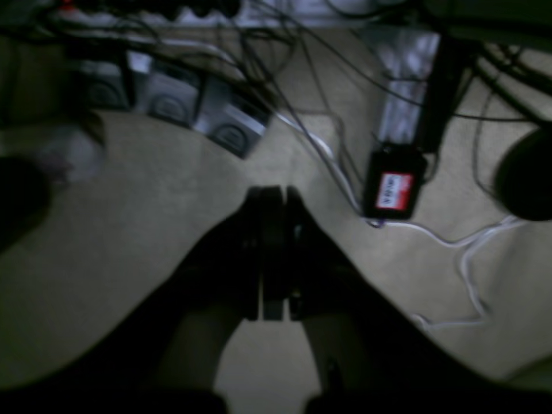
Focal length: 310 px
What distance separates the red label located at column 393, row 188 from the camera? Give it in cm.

59.4 centimetres

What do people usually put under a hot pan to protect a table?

A trivet

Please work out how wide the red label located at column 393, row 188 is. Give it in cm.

6.1 centimetres

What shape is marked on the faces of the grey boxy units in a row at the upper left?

Each of the grey units has a round, circular shape on its face.

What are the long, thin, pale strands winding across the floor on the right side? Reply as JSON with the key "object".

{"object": "cables"}

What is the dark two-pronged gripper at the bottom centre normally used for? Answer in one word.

Grasping

